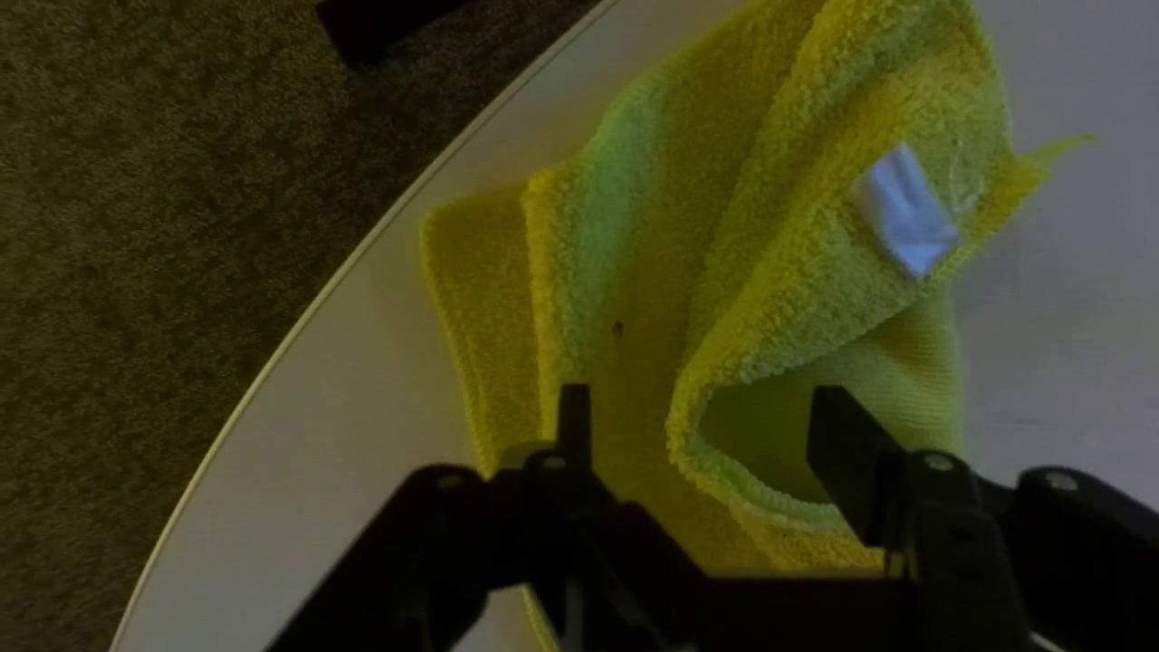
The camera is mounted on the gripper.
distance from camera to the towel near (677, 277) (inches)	7.8
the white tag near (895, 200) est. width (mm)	17
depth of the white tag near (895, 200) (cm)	15.9
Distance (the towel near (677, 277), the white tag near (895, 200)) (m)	0.062
